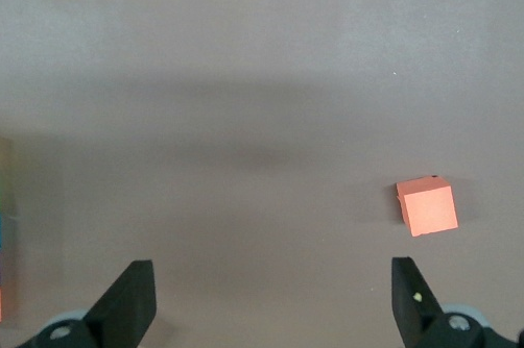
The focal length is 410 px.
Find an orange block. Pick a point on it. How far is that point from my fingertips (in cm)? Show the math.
Where the fingertips would meet: pixel (274, 264), depth ~ 16.4 cm
Orange block: pixel (427, 205), depth ~ 52.8 cm
Forward = object depth - fingertip depth = 52.8 - 16.4 = 36.4 cm
Right of the fingertips ~ 17.6 cm
Down from the fingertips ~ 5.6 cm
Straight-line distance = sqrt(forward**2 + right**2 + down**2) = sqrt(36.4**2 + 17.6**2 + 5.6**2) = 40.8 cm
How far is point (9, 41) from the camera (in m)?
0.598
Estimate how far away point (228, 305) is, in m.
0.633
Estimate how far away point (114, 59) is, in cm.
59.0
